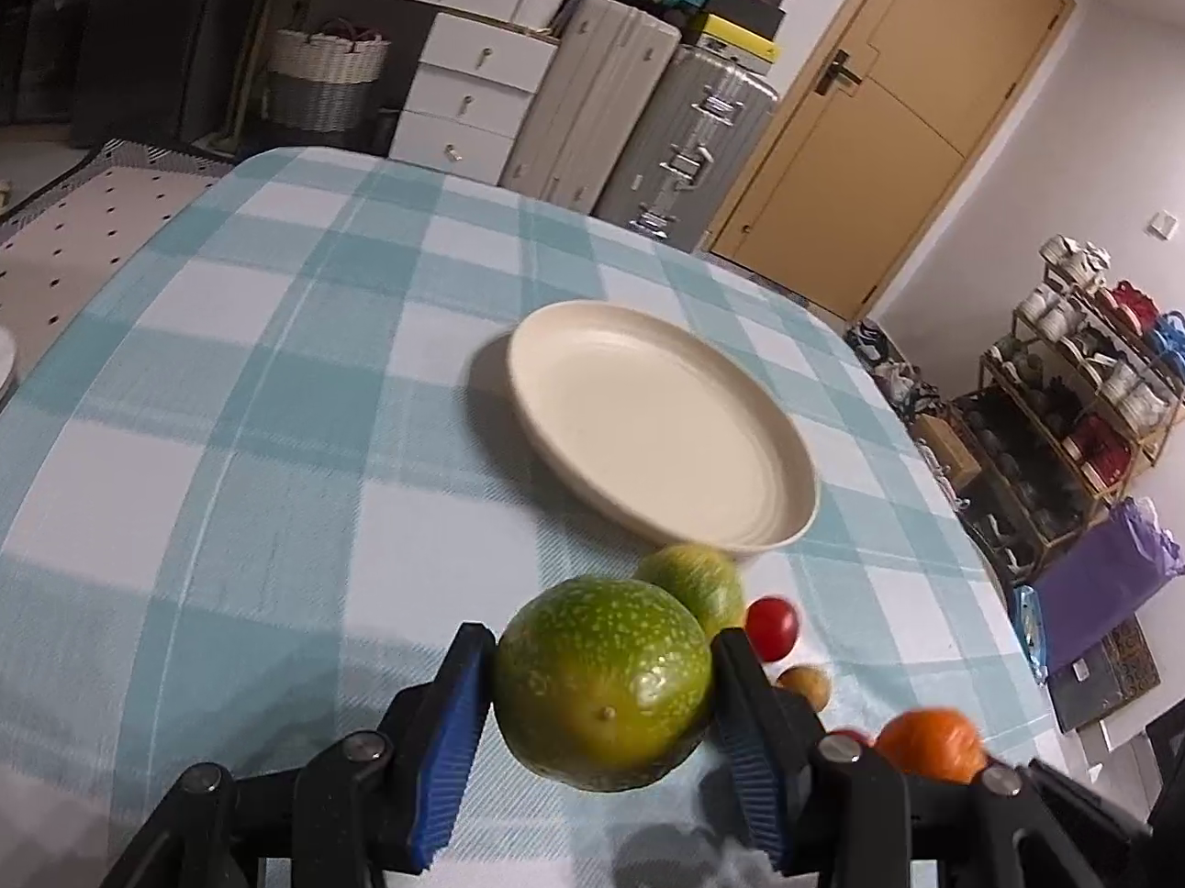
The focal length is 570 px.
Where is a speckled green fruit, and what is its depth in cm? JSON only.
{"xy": [604, 670], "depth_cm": 10.2}
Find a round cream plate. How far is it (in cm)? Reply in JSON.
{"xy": [640, 413], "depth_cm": 33.2}
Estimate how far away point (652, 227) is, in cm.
156.6
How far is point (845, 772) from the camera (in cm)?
7.6
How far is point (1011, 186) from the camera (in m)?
1.668
